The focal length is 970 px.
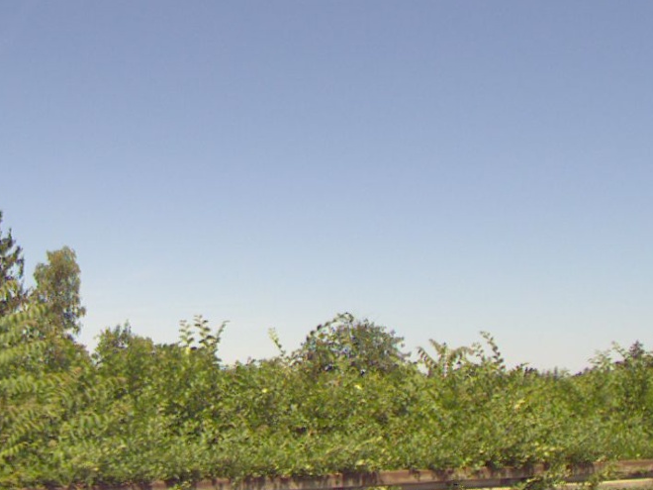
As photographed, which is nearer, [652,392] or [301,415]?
[301,415]

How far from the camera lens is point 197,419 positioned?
741 centimetres

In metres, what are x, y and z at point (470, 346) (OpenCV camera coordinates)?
(1.57, 1.12, 11.50)

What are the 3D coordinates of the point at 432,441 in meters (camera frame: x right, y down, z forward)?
(0.89, 1.61, 8.56)

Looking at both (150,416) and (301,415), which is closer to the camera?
(150,416)

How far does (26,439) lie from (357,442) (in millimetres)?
2669

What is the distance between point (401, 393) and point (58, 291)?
2264 inches

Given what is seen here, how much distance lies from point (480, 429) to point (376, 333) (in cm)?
5398

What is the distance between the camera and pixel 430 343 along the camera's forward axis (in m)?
12.2

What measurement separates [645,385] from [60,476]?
8.79 m

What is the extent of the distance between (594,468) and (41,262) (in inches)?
2331

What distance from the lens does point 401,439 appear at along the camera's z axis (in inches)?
336

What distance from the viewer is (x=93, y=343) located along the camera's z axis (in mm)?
8629

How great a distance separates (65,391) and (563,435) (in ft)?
16.1

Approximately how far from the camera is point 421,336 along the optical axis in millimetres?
12101

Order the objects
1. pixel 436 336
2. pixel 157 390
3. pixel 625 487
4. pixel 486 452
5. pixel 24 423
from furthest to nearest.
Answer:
pixel 436 336, pixel 625 487, pixel 486 452, pixel 157 390, pixel 24 423

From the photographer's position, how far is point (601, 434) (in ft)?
32.8

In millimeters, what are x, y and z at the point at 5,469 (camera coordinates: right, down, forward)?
(-2056, 1378, 5949)

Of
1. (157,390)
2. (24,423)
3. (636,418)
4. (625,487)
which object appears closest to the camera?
(24,423)

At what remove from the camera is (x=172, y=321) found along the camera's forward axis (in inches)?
342

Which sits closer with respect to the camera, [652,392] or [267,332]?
[267,332]

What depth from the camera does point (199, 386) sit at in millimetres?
8578

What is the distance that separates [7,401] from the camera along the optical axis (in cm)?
641
